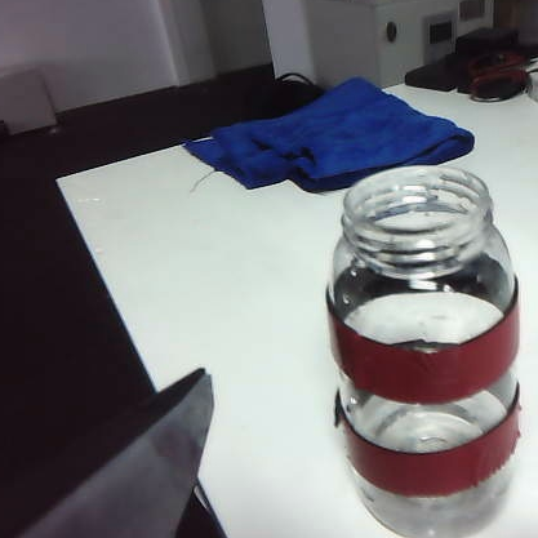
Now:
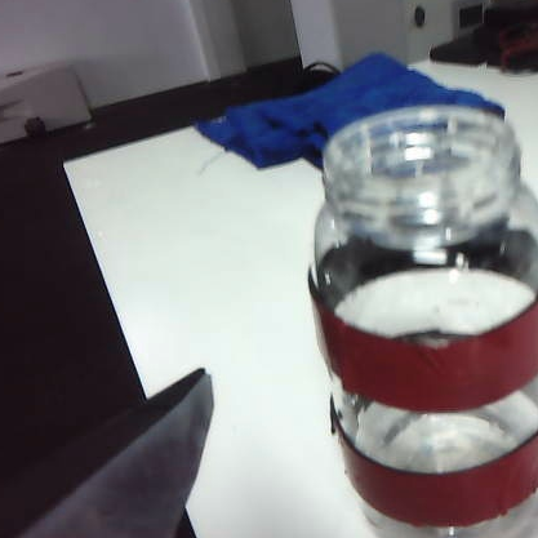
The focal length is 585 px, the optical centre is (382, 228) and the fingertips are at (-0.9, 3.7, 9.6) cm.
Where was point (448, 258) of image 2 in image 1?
[437, 286]
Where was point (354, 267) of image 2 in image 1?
[361, 289]
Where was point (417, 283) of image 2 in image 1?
[410, 303]
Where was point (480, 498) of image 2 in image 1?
[457, 474]
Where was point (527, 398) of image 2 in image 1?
[492, 395]
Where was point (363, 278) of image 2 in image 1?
[366, 297]
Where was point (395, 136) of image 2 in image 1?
[396, 187]
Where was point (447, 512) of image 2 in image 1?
[431, 485]
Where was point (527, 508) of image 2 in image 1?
[492, 483]
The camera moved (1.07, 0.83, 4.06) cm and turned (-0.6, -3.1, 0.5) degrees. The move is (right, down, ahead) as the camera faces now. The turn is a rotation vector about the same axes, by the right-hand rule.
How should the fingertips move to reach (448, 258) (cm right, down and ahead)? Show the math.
Match in image 1: (437, 286)
Lens distortion: small
With the camera's turn undone = (437, 286) rotated by (0.6, 3.1, -0.5) degrees = (470, 280)
Shift in x = 470 - 448 = 22 px
Pixels from centre = 470 - 382 = 88 px
Depth = (focal length · move right - pixels from centre · move ahead) / shift = (585 · 1.07 - 88 · 4.06) / 22 = (625.95 - 357.28) / 22 = 268.67 / 22 = 12.2 cm
Right of the camera = (x - centre x) · depth / focal length = (448 - 382) · 12.2 / 585 = 1.4 cm
Down from the camera = (y - centre y) · depth / focal length = (258 - 228) · 12.2 / 585 = 0.6 cm
Offset = (right, down, depth) - fingertips = (1.4, 0.6, 12.2) - (-0.9, 3.7, 9.6) = (2.3, -3.1, 2.6) cm
Is that point where the fingertips would close? no
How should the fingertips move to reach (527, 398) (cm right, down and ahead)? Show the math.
Match in image 1: (492, 395)
Lens distortion: small
With the camera's turn undone = (492, 395) rotated by (0.6, 3.1, -0.5) degrees = (526, 389)
Shift in y = 389 - 398 = -9 px, too small to triangulate
Estimated depth ≈ 14.3 cm
Right of the camera = (x - centre x) · depth / focal length = (527 - 382) · 14.3 / 585 = 3.5 cm
Down from the camera = (y - centre y) · depth / focal length = (398 - 228) · 14.3 / 585 = 4.2 cm
Offset = (right, down, depth) - fingertips = (3.5, 4.2, 14.3) - (-0.9, 3.7, 9.6) = (4.4, 0.5, 4.7) cm
Is that point where the fingertips would close? no
